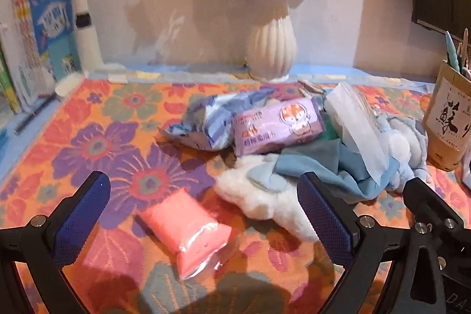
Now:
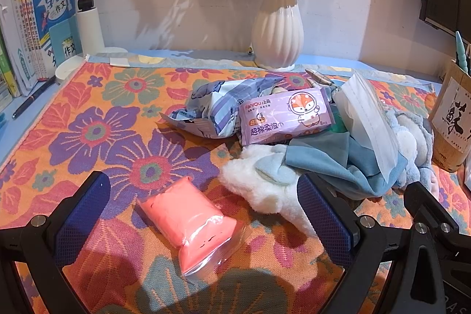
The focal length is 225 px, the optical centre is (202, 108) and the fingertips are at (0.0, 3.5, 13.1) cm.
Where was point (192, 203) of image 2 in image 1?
[188, 212]
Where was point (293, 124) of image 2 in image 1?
[284, 134]
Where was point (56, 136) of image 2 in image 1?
[59, 151]
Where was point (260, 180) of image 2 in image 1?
[252, 188]
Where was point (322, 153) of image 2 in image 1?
[312, 160]
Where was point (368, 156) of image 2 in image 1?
[359, 161]
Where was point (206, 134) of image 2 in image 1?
[201, 146]
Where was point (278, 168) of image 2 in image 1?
[269, 177]
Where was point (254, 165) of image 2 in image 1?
[246, 174]
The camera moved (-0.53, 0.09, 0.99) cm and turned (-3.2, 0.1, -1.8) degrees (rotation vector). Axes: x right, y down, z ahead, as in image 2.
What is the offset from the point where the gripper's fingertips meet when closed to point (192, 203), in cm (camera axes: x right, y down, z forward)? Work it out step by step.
Match in image 1: (188, 212)
Lens distortion: small
With the camera's turn undone = (188, 212) rotated by (3.2, -0.1, 1.8) degrees = (185, 197)
Shift in x = 185 - 192 = -7 px, too small to triangulate
Depth ≈ 14.0 cm
Right of the camera ≈ -0.7 cm
Down from the camera ≈ 6.3 cm
Offset = (right, down, depth) - fingertips = (-0.7, 6.3, 14.0) - (0.0, 3.5, 13.1) = (-0.7, 2.8, 0.9) cm
Between the fingers? no
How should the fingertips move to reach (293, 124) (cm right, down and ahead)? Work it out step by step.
Match in image 1: (284, 134)
Lens distortion: small
With the camera's turn undone = (284, 134) rotated by (3.2, -0.1, 1.8) degrees = (282, 124)
Shift in x = 282 - 293 = -11 px
Pixels from centre = 282 - 202 = 80 px
Depth = (focal length × move right - pixels from centre × move ahead) / shift = (225 × (-0.53) - 80 × 0.99) / (-11) = (-119.25 - 79.2) / (-11) = -198.45 / (-11) = 18.0 cm
Right of the camera ≈ 7.7 cm
Down from the camera ≈ 1.4 cm
Offset = (right, down, depth) - fingertips = (7.7, 1.4, 18.0) - (0.0, 3.5, 13.1) = (7.7, -2.1, 4.9) cm
Between the fingers? no
